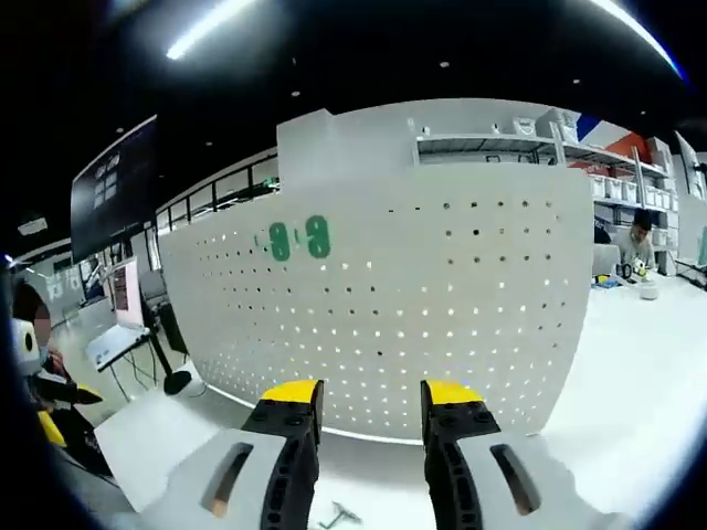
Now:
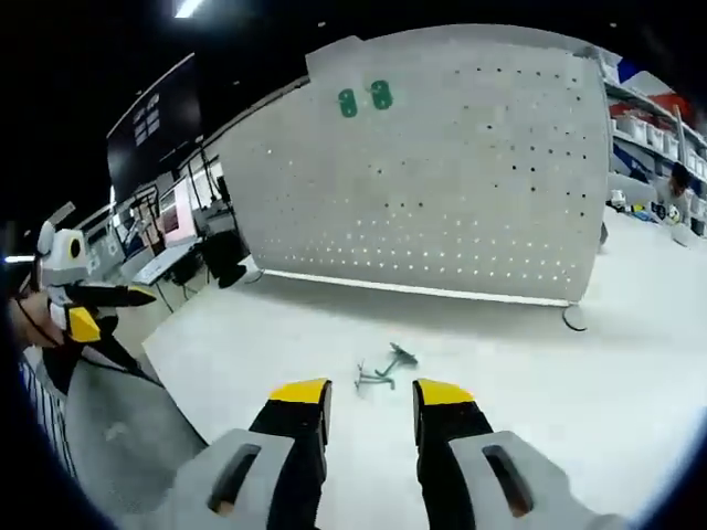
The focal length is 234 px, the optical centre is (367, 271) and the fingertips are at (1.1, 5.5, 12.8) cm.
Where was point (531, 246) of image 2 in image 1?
[493, 387]
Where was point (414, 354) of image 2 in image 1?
[357, 513]
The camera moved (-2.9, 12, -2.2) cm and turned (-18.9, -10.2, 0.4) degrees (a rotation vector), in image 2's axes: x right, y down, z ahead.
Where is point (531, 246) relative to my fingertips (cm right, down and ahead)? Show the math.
Match in image 1: (493, 387)
Lens distortion: too large to triangulate
Estimated depth: about 26.2 cm
Right of the camera: about 22.5 cm
Down from the camera: about -3.4 cm
From the fingertips = (right, down, depth) - fingertips = (22.5, -3.4, 26.2) - (1.1, 5.5, 12.8) = (21.4, -8.9, 13.4) cm
Between the fingers? no
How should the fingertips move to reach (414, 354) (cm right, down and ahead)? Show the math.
Match in image 1: (357, 513)
Lens distortion: too large to triangulate
Estimated depth: about 27.9 cm
Right of the camera: about 5.9 cm
Down from the camera: about 10.6 cm
From the fingertips = (right, down, depth) - fingertips = (5.9, 10.6, 27.9) - (1.1, 5.5, 12.8) = (4.8, 5.1, 15.1) cm
Between the fingers? no
